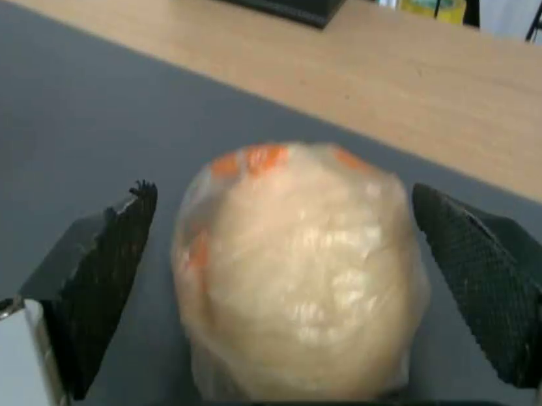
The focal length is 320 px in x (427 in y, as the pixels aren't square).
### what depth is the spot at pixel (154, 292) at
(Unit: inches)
5.4 inches

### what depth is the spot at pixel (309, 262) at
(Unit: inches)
3.7 inches

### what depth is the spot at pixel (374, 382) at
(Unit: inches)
3.7 inches

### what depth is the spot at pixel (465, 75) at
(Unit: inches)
11.1 inches

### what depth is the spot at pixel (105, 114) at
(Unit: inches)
8.2 inches

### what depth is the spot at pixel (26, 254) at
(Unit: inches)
5.6 inches

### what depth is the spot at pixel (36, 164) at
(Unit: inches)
6.9 inches

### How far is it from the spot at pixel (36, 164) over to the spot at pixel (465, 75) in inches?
13.0 inches

